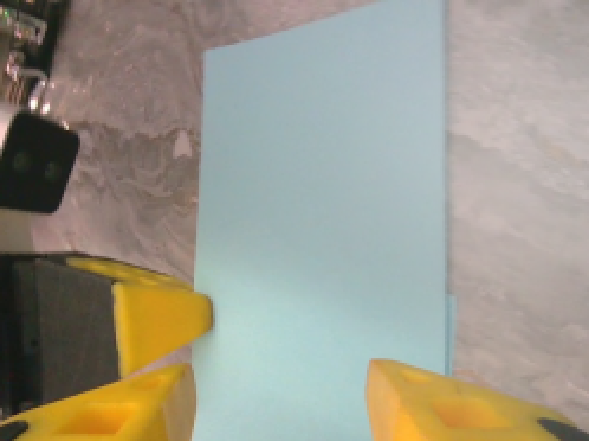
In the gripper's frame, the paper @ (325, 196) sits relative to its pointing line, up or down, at 17 mm up.
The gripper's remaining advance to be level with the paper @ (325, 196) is 85 mm.
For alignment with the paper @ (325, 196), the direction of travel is right.
